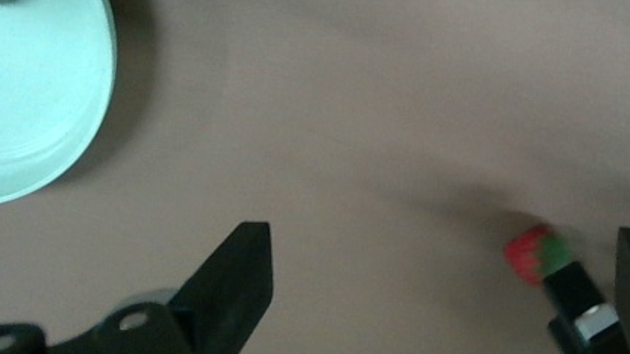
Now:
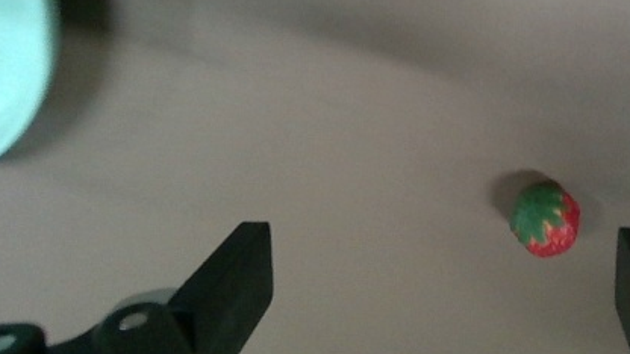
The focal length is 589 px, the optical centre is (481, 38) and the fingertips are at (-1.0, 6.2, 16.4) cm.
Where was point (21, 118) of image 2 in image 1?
[94, 124]
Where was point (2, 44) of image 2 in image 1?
[65, 62]
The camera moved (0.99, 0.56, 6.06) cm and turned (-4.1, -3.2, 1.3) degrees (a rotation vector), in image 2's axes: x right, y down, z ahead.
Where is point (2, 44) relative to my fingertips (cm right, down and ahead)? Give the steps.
Match in image 1: (65, 62)
Lens distortion: small
Without the rotation = (65, 62) rotated by (4.1, 3.2, -1.3) degrees = (113, 28)
Shift in x = 113 - 2 = 111 px
Pixels from centre = 113 - 481 = -368 px
Depth = (focal length * move right - pixels from centre * move ahead) / shift = (589 * 0.99 - (-368) * 6.06) / 111 = (583.11 - (-2230.08)) / 111 = 2813.19 / 111 = 25.3 cm
Right of the camera ≈ -20.9 cm
Down from the camera ≈ 0.3 cm
From the fingertips = (right, down, depth) - fingertips = (-20.9, 0.3, 25.3) - (-1.0, 6.2, 16.4) = (-19.9, -5.9, 8.9) cm
Between the fingers? no
